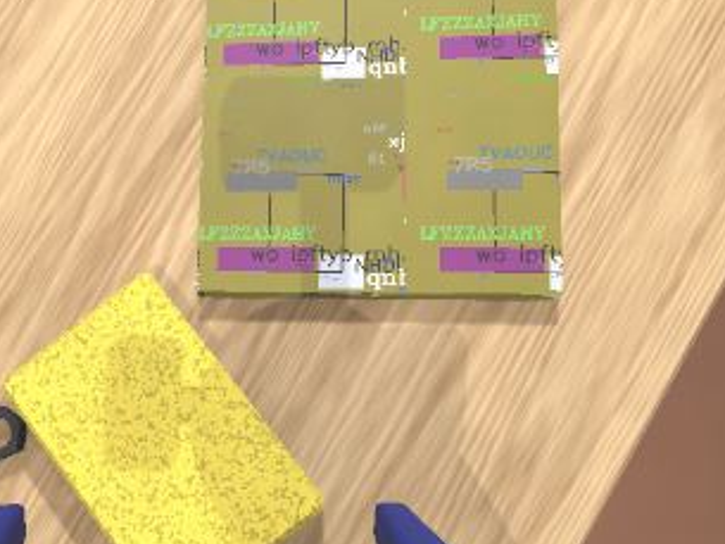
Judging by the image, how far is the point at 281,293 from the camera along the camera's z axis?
33.3cm

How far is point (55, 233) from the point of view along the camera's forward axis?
33.2cm

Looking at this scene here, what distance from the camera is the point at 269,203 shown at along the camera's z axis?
330 mm

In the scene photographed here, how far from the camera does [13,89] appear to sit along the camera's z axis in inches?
13.62

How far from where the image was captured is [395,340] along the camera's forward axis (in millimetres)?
333

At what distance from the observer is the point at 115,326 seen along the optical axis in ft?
0.97

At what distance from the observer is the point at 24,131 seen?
0.34m

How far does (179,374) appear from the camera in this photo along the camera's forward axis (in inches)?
11.55
